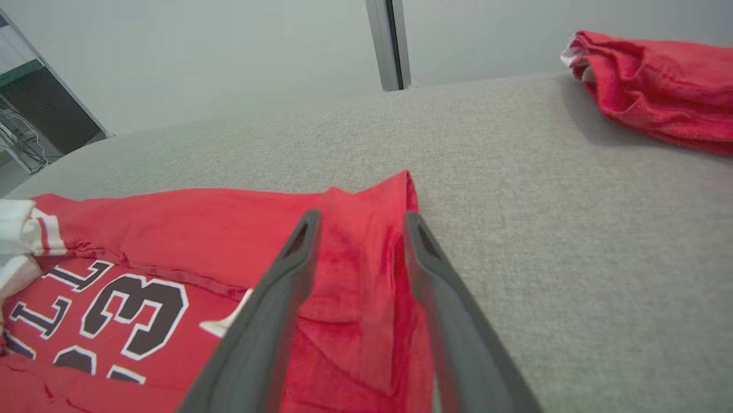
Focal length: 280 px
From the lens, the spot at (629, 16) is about 0.454 m away.
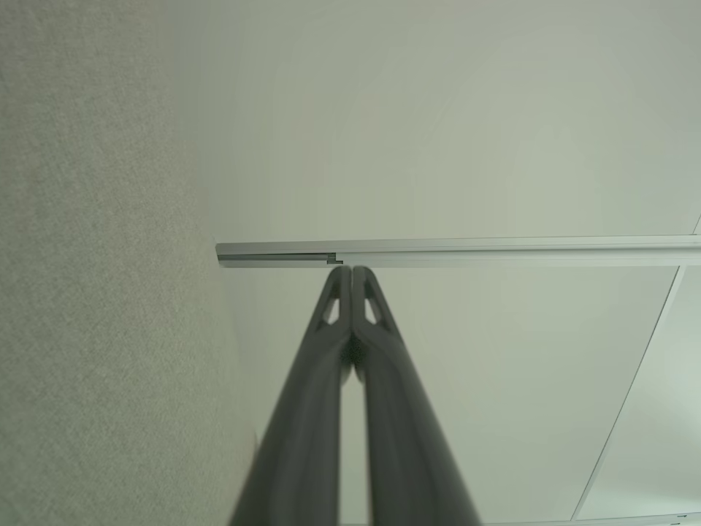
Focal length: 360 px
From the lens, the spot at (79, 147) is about 0.213 m away.
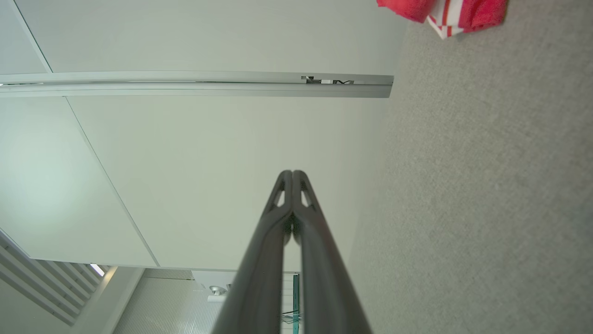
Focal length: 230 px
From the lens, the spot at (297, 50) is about 0.619 m away.
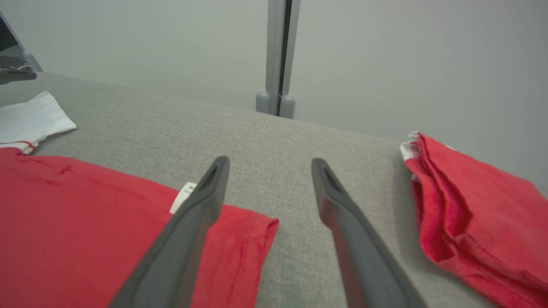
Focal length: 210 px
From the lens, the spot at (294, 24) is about 0.467 m away.
